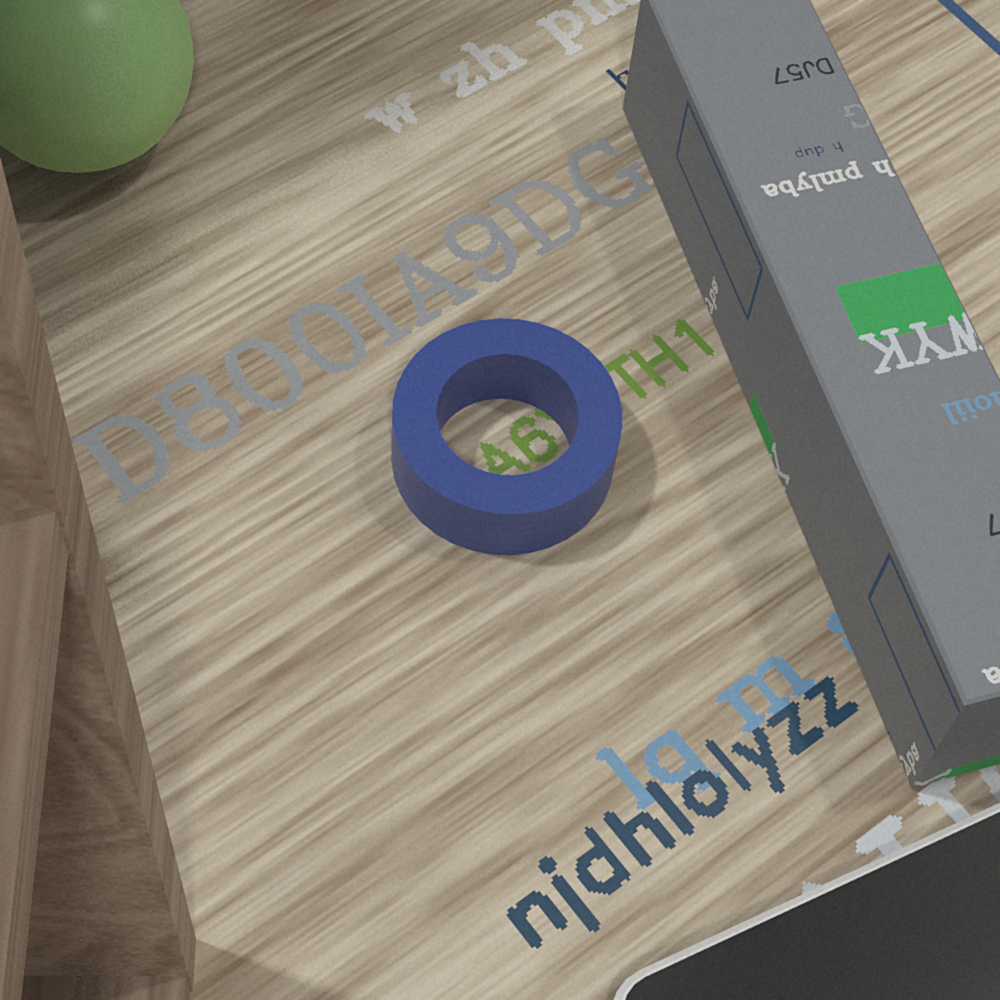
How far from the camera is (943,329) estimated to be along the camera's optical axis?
0.430 metres

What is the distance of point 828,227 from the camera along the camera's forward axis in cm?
44.2

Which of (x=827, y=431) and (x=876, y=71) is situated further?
(x=876, y=71)

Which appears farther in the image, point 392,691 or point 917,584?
point 392,691

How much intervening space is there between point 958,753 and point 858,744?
0.025 meters

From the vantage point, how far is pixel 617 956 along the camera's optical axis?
0.403 metres

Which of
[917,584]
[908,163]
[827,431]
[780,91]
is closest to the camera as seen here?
[917,584]

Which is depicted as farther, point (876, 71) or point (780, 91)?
point (876, 71)

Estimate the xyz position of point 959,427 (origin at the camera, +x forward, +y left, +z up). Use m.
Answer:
(0.418, -0.097, 0.015)

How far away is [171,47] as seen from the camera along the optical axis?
0.464 metres

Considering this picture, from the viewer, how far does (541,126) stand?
0.511 meters

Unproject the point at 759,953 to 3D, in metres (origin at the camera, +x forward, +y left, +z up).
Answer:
(0.397, -0.052, -0.091)

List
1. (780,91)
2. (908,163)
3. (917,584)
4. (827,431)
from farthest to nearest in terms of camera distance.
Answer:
(908,163) > (780,91) > (827,431) > (917,584)

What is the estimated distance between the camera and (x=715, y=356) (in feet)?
1.568

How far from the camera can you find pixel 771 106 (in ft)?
1.505

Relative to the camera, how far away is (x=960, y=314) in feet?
1.418

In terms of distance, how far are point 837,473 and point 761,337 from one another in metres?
0.043

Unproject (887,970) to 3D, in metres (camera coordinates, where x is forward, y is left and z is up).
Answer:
(0.397, -0.078, -0.094)

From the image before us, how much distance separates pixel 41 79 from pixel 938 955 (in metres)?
0.274

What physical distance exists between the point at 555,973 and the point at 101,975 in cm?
9.0

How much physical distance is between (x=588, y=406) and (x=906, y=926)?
13.2cm

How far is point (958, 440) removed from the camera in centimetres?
41.6

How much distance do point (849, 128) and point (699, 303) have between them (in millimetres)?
57
